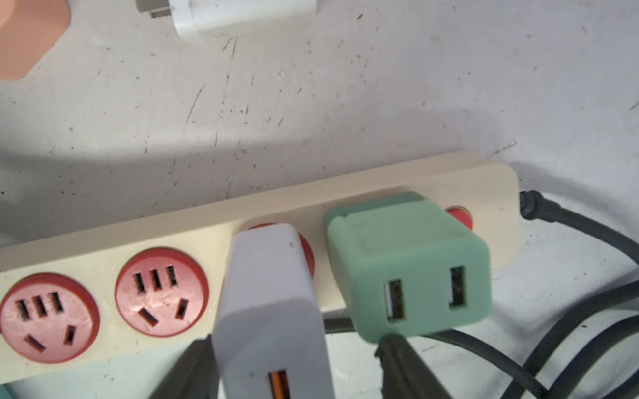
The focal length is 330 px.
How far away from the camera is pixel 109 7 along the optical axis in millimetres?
140

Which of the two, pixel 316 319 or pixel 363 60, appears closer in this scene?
pixel 316 319

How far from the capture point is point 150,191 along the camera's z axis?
0.544 feet

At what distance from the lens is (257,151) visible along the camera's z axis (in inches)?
6.46

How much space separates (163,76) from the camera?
0.493ft

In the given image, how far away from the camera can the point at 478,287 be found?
0.106 meters

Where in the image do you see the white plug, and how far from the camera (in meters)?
(276, 287), 0.093 meters

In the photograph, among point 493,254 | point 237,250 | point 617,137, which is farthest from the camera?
point 617,137

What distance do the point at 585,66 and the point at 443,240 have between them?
0.430ft

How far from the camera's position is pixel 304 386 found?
92 millimetres

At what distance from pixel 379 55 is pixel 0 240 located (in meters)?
0.218

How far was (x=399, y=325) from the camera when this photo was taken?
105 millimetres

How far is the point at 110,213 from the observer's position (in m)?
0.167

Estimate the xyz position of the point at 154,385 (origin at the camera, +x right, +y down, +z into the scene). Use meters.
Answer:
(-0.099, 0.103, 0.200)

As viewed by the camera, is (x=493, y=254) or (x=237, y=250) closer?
(x=237, y=250)

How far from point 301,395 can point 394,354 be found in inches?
1.06

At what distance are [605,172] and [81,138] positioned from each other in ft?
0.878

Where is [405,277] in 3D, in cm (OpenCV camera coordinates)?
(2.5, 2.1, 10.2)
